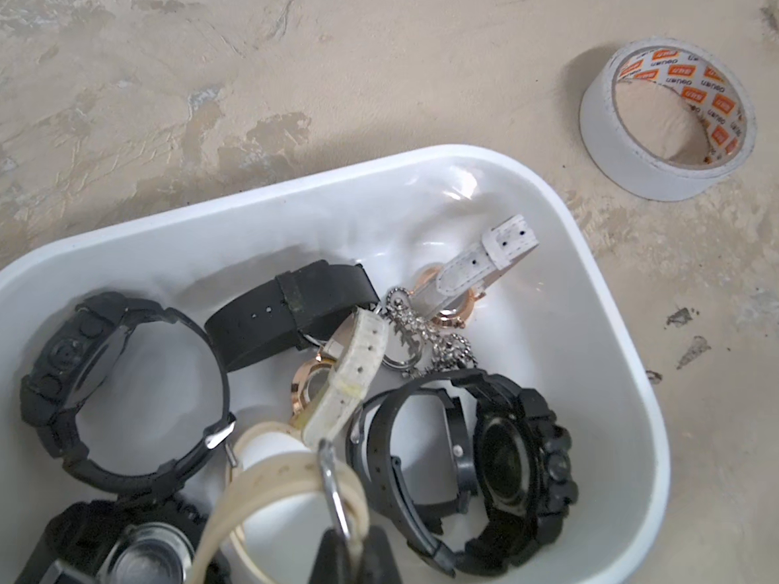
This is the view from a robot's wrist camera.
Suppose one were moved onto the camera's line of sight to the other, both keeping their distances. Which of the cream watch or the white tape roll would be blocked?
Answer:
the white tape roll
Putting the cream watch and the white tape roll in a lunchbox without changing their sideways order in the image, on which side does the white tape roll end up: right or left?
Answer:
right
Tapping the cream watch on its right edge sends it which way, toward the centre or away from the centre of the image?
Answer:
away from the centre
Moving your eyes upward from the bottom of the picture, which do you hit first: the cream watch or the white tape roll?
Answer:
the cream watch
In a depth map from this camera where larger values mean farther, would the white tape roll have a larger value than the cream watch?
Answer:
yes
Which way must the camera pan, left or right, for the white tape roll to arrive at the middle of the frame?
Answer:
right
